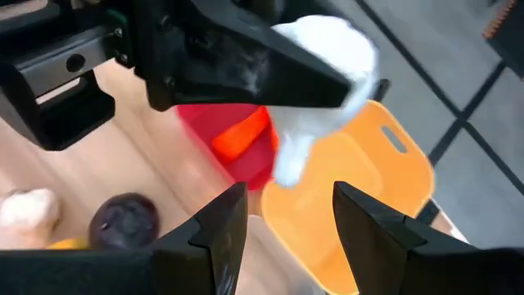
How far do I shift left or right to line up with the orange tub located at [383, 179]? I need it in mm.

156 mm to the right.

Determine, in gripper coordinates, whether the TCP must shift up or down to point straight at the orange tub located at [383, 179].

Down.

